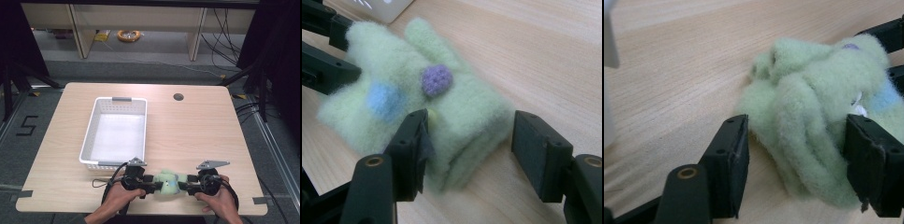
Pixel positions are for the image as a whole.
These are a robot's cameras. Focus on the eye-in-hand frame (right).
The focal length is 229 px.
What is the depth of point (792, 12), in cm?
19.1
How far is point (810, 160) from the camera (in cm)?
10.3
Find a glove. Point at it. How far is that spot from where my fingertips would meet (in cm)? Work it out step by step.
Where the fingertips would meet: pixel (799, 128), depth: about 11.2 cm
Glove: pixel (819, 116), depth: about 10.0 cm
Forward = object depth - fingertip depth = 10.0 - 11.2 = -1.2 cm
Right of the fingertips: about 0.8 cm
Down from the fingertips: about -0.6 cm
Distance = sqrt(forward^2 + right^2 + down^2) = sqrt((-1.2)^2 + 0.8^2 + (-0.6)^2) = 1.6 cm
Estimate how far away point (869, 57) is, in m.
0.115
